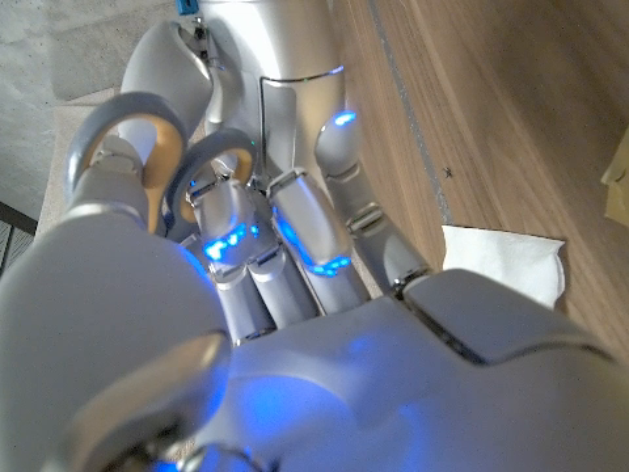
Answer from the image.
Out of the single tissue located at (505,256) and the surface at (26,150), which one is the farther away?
The surface at (26,150)
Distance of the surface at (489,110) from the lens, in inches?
Approx. 10.7 inches
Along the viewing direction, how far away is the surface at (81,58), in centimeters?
Approx. 72.9 centimeters
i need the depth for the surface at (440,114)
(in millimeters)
Approx. 346 millimeters
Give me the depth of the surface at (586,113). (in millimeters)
Approx. 196 millimeters
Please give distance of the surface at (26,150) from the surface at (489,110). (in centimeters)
Approx. 140.6 centimeters
